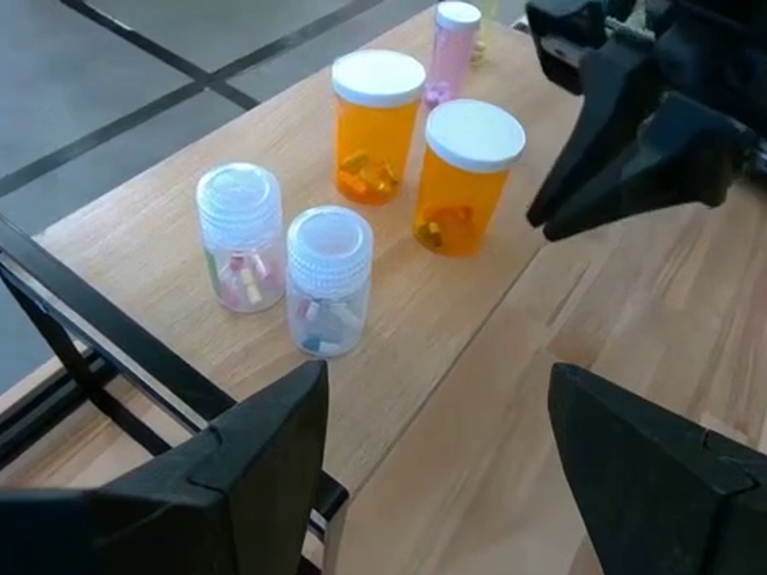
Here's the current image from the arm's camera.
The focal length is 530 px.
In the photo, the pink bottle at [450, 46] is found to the right of the gripper.
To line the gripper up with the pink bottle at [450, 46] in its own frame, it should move 1.9 cm to the right and 9.1 cm up.
